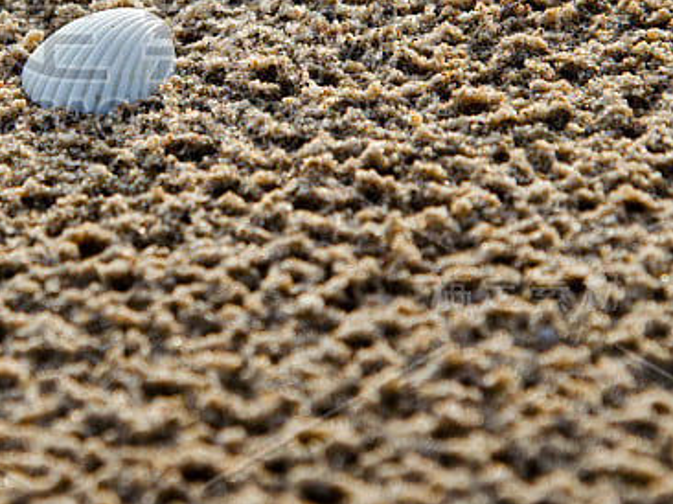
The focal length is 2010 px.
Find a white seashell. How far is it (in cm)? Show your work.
Pixel: (100, 61)
Edge pixels: (21, 85), (173, 39)
Span in pixels = √((173 − 21)² + (85 − 39)²) = 159 px
True span ≈ 2.4 cm
Distance from the camera = focal length × true span / span in pixels = 2010 × 2.4 / 159 = 30.3 cm
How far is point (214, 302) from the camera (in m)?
0.275
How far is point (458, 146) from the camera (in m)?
0.292
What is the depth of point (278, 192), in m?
0.287
